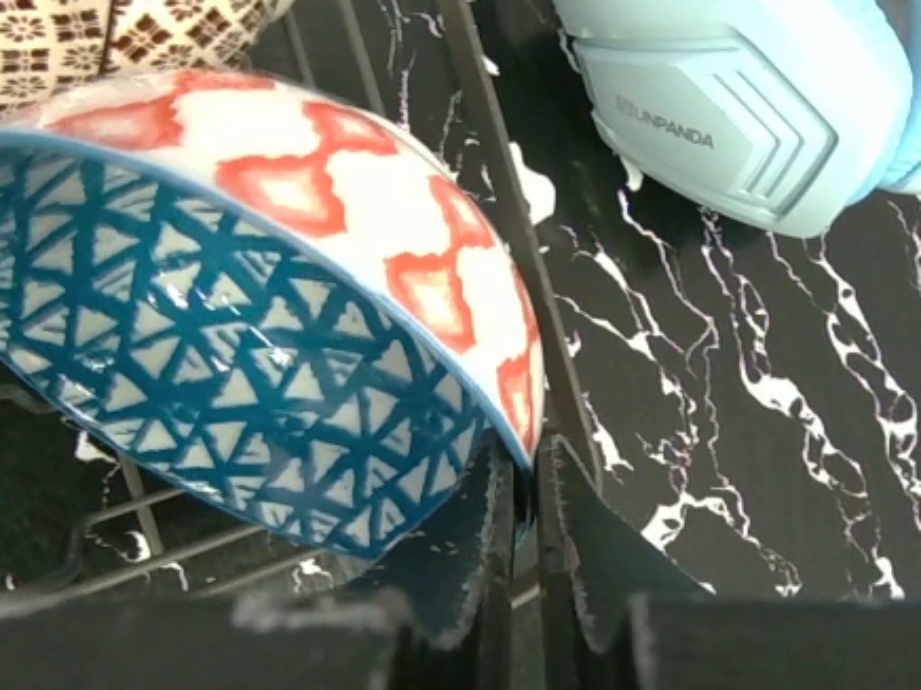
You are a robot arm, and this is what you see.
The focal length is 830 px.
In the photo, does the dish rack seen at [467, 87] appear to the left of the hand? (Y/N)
Y

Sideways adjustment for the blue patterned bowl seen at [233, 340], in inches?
2.4in left, more or less.

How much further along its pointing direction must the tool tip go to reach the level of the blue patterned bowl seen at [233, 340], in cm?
3.2cm along the approach axis.

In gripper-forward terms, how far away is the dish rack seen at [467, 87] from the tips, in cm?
17.4cm in the pointing direction.

